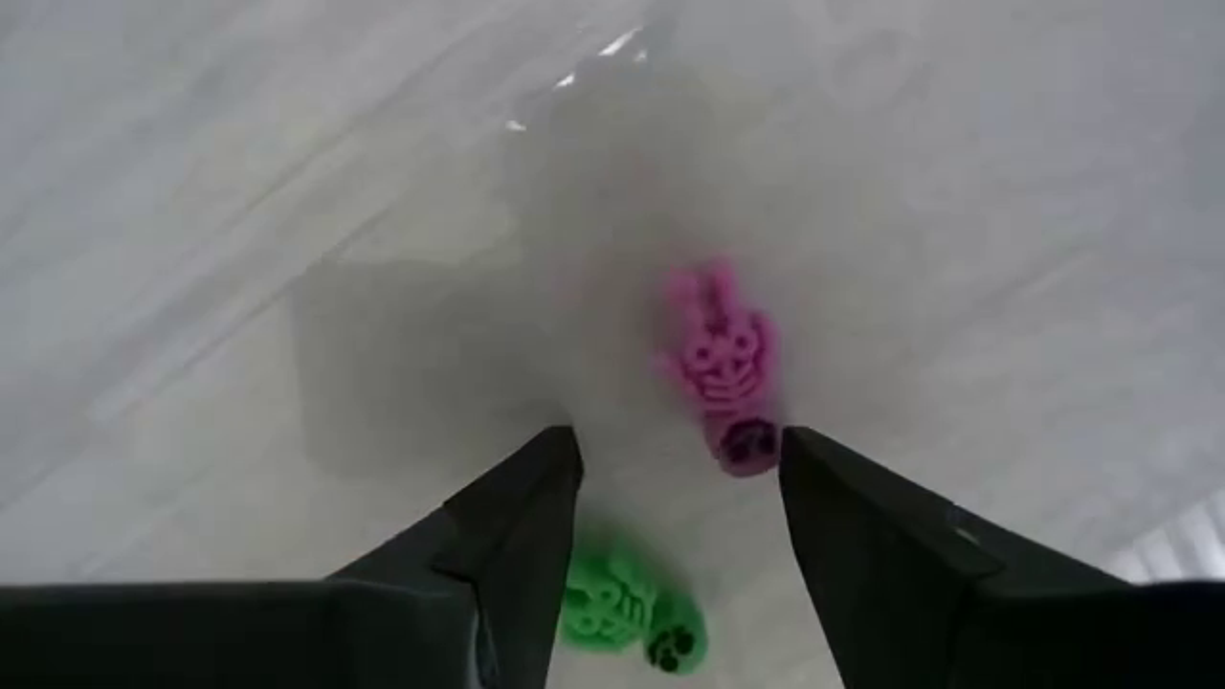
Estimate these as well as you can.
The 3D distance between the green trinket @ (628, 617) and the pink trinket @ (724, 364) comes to 4.6 centimetres.
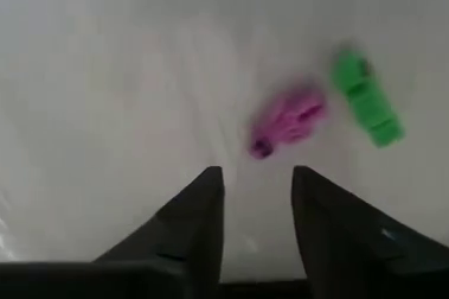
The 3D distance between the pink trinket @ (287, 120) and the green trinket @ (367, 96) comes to 2.7 centimetres.
